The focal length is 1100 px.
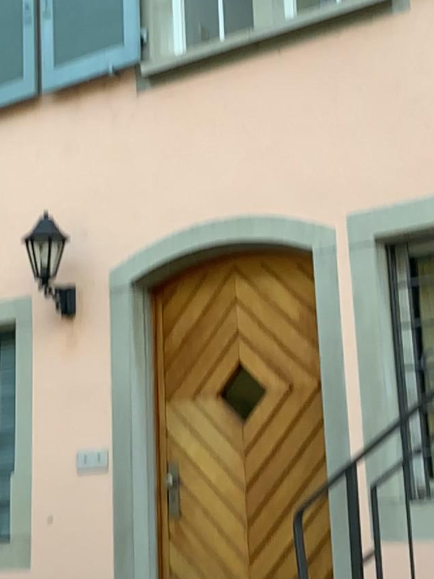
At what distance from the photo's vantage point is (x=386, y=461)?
15.2ft

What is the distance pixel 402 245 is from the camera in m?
4.86

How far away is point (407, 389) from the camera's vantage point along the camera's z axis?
4.76m

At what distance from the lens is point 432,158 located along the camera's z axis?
468 centimetres
